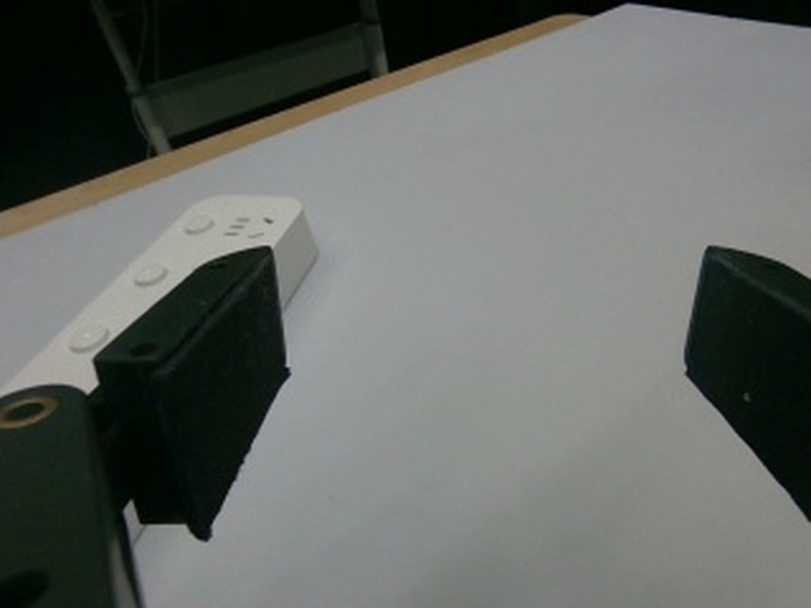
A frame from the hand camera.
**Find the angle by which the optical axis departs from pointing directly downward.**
about 51 deg

